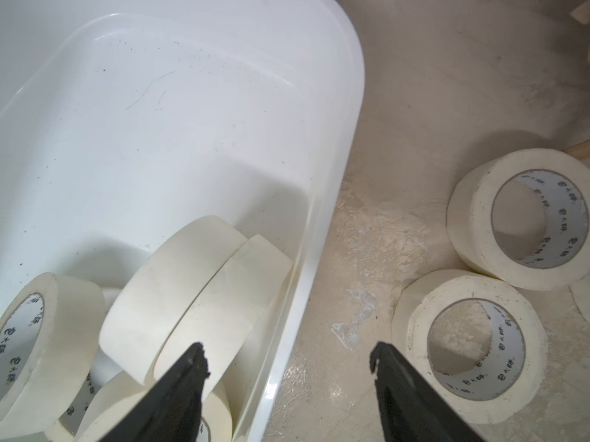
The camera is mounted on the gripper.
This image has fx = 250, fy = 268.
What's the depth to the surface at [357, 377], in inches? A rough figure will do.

It's 10 in away.

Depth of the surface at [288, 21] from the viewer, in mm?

I'd say 203 mm.

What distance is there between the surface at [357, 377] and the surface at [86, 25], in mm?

About 442 mm.

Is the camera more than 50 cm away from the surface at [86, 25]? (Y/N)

N

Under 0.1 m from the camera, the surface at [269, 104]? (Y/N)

N

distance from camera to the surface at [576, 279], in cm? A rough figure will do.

It's about 21 cm away.

